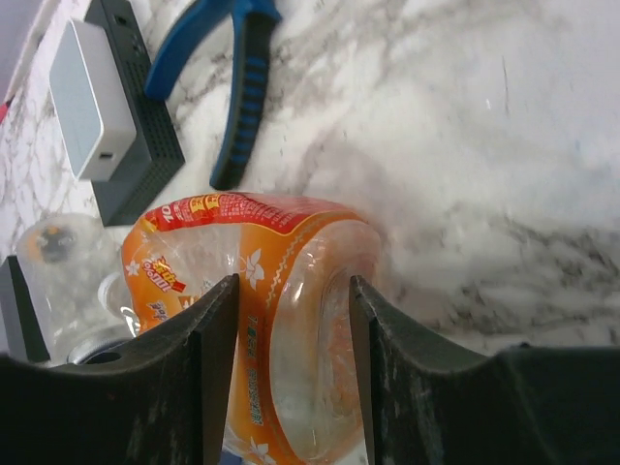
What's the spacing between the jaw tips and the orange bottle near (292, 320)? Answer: ~0.021 metres
